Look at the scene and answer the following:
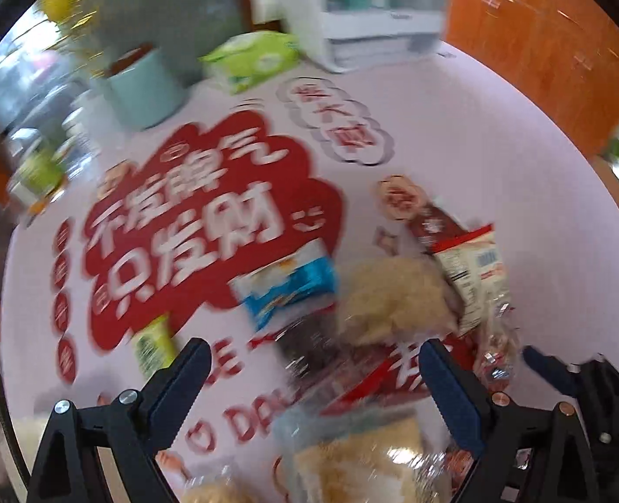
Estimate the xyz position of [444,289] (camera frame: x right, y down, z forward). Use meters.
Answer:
(0.099, 0.027, 0.178)

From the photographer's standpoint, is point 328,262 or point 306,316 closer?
point 306,316

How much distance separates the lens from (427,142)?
0.909 ft

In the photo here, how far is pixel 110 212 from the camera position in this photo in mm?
289

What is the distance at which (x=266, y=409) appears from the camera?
0.18 meters

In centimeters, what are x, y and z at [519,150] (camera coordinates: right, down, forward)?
(28.6, -14.4, 26.7)

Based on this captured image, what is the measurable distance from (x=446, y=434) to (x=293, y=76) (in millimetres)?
488

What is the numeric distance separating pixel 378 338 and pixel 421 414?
2.75 inches

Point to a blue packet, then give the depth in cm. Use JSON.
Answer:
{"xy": [287, 286], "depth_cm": 20.1}

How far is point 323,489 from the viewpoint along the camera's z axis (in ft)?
0.43

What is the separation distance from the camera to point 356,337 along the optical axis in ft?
0.57

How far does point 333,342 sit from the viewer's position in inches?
7.23

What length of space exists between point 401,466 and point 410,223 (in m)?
0.20

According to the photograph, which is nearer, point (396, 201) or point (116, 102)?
point (396, 201)

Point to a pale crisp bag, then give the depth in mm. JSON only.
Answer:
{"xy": [397, 299], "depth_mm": 172}

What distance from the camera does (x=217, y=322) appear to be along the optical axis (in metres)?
0.21

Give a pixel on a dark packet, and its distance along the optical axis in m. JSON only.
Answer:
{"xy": [309, 347], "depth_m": 0.183}

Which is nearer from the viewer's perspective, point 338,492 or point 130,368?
point 338,492

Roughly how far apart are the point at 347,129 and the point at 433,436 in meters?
0.32

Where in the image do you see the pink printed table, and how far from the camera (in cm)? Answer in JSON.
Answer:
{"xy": [510, 155], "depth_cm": 26.3}

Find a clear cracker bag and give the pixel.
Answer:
(357, 466)

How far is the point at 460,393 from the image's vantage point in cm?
7.0
